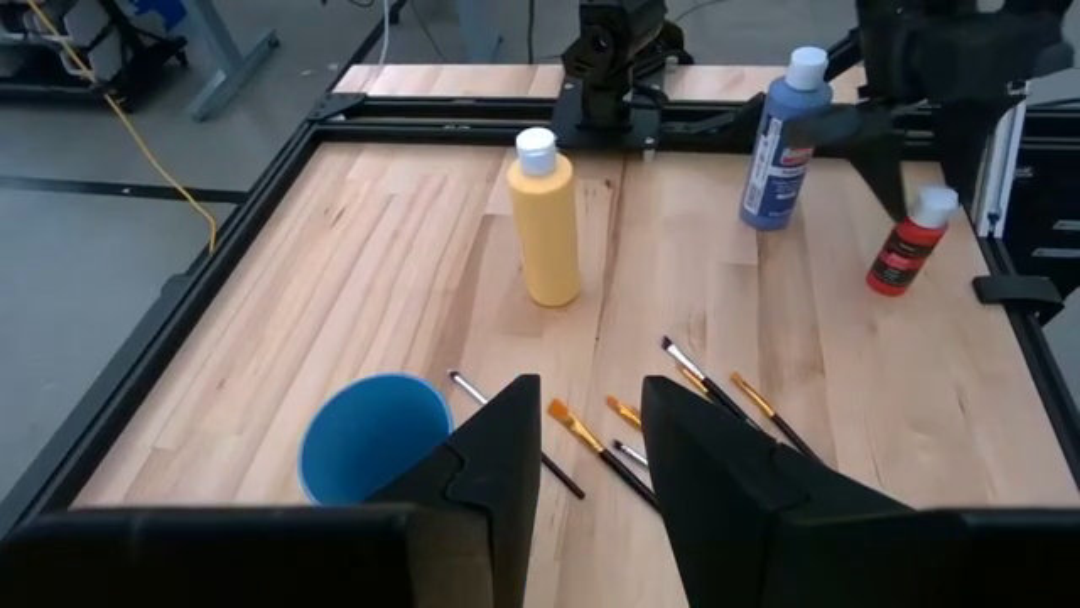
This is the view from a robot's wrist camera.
Jaw opening for the white-capped yellow bottle located at <542, 169>?
Answer: 4.5 centimeters
how far is it the white-capped yellow bottle located at <542, 169> to the cap located at <939, 201>
Answer: 29.0 centimeters
